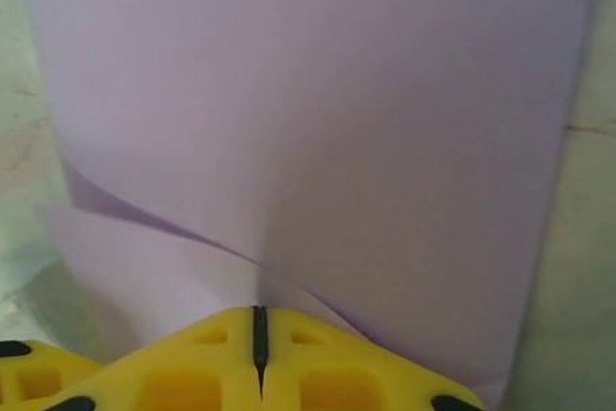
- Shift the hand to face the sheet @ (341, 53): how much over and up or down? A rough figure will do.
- Right: 1 cm, up: 5 cm.
